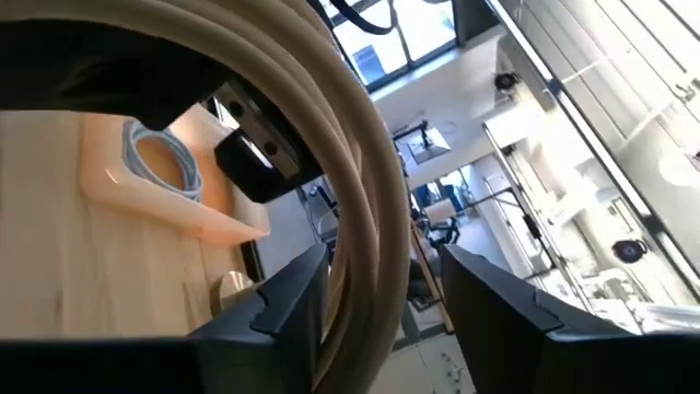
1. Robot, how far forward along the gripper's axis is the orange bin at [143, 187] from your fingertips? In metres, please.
approximately 0.255 m
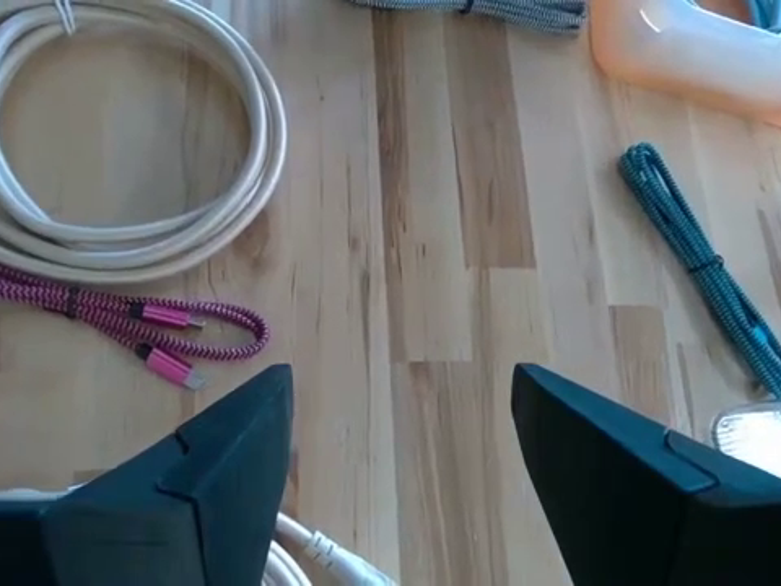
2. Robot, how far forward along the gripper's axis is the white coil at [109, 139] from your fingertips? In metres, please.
approximately 0.159 m
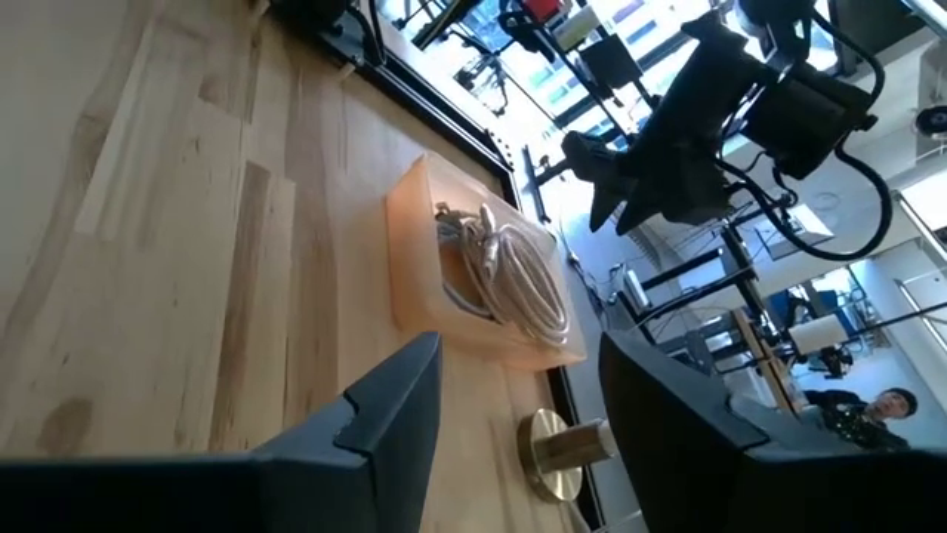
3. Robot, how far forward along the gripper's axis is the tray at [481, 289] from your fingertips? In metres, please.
approximately 0.357 m
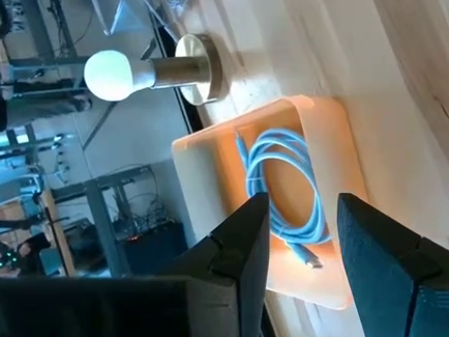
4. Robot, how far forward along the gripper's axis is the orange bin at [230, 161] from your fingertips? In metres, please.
approximately 0.351 m
